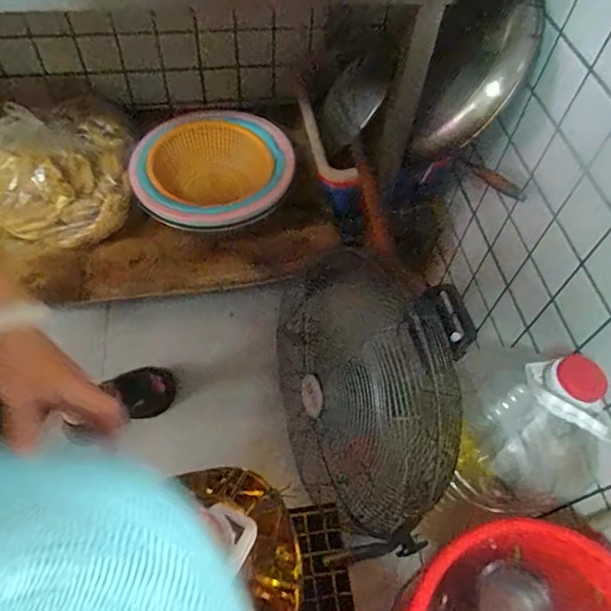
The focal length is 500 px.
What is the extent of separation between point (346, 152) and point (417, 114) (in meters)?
0.233

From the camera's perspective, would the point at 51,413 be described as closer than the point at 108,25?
Yes

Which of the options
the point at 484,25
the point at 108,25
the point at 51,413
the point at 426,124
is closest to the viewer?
the point at 51,413

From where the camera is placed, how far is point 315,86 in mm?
1181

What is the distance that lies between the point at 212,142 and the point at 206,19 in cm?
29.7

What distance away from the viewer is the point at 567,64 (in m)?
0.756

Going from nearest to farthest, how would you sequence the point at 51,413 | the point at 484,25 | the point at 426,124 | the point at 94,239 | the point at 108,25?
the point at 51,413 < the point at 484,25 < the point at 426,124 < the point at 94,239 < the point at 108,25

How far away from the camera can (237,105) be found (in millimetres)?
1347

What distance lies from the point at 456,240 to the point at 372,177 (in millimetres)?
254

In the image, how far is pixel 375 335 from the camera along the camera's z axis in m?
1.015

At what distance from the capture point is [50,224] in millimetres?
1103

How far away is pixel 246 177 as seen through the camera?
1252mm

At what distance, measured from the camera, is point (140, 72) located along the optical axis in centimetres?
131.4

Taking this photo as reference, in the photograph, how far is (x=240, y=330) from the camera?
126.4 cm

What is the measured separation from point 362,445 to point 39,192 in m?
0.880

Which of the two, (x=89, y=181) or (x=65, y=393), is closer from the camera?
(x=65, y=393)

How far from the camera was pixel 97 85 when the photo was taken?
1.320 m

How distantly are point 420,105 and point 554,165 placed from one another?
11.27 inches

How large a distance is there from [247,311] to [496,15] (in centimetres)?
82.9

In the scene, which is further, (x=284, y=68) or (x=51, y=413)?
(x=284, y=68)

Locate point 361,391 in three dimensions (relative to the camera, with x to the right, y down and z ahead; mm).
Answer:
(116, 181, 1036)

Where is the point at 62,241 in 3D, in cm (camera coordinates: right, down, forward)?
(-55.1, -14.4, 112.5)

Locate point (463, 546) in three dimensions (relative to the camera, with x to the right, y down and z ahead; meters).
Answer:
(0.226, 0.344, 0.708)
